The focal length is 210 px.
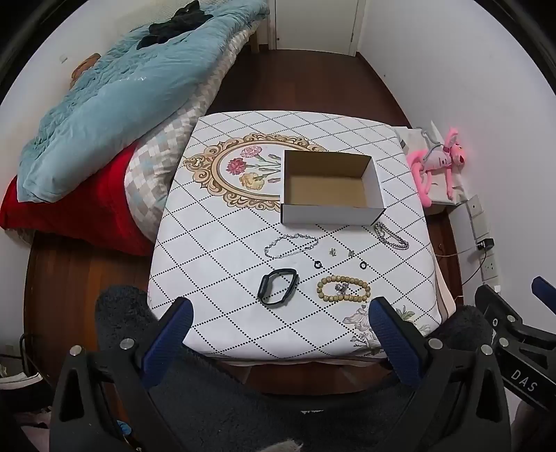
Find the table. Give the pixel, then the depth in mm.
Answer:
(215,243), 380 mm

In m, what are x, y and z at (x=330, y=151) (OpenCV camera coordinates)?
(0.120, -0.199, 0.463)

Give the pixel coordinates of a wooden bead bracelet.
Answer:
(342, 290)

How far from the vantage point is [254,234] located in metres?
0.387

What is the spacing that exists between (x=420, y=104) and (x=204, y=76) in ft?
3.802

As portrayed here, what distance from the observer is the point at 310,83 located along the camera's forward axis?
51.43 inches

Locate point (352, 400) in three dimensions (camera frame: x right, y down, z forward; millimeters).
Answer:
(122, 278, 266)

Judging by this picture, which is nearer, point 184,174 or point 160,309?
point 160,309

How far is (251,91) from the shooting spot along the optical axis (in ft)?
4.108

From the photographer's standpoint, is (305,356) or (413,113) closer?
(305,356)

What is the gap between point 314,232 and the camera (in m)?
0.388

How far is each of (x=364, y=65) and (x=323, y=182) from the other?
2.069 meters

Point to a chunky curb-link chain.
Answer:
(391, 235)

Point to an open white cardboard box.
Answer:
[332, 205]

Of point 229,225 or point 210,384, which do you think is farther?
point 229,225

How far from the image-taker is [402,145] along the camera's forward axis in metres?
0.565

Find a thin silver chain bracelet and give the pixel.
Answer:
(291, 245)

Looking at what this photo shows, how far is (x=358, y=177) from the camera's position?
43.1 centimetres

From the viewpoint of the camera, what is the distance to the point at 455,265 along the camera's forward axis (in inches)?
28.99

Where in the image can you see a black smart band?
[278, 287]

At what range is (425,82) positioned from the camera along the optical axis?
75.6 centimetres

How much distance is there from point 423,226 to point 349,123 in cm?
33.0

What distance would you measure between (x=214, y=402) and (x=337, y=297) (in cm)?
25.9
